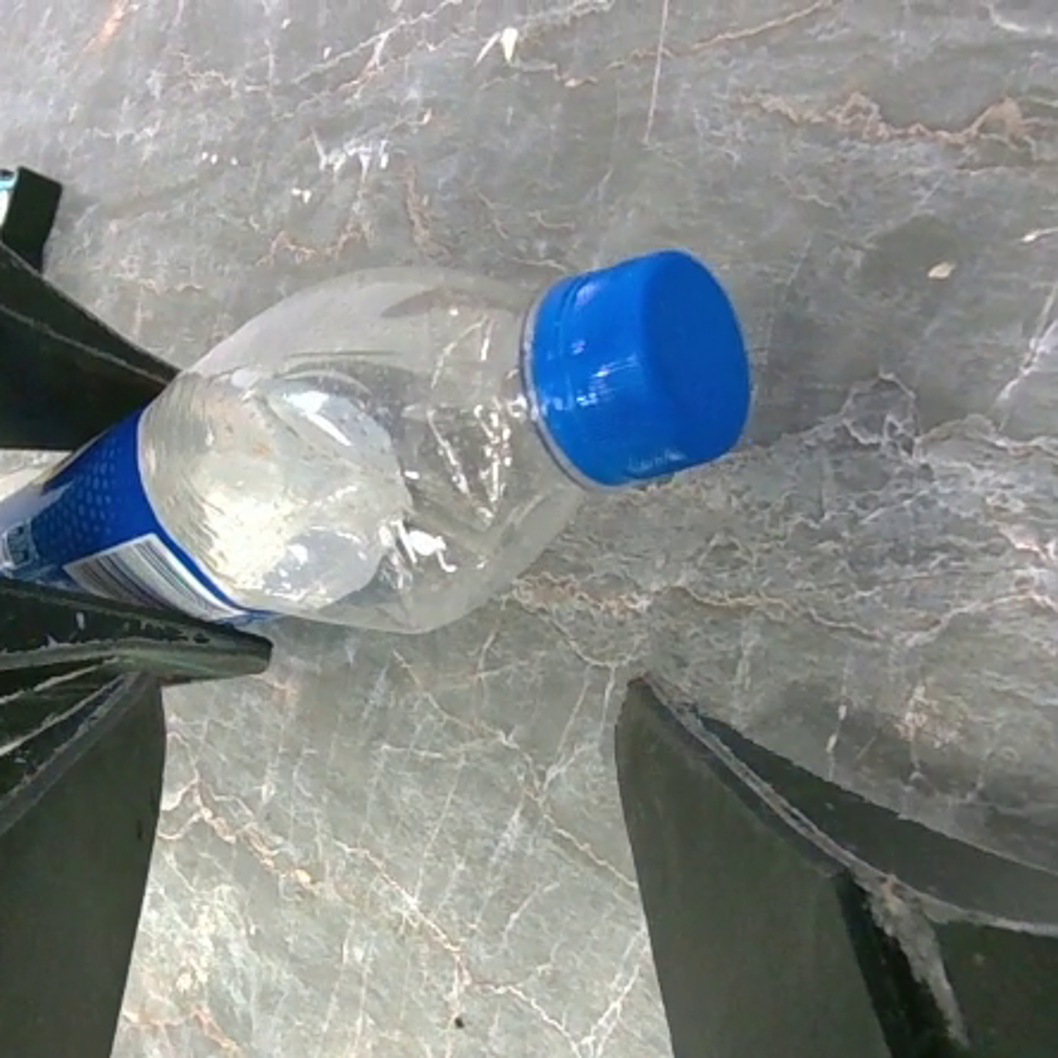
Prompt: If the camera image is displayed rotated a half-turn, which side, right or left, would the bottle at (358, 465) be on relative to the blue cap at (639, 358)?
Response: right

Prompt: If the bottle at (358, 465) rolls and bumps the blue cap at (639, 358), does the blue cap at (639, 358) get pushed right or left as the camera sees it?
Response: right

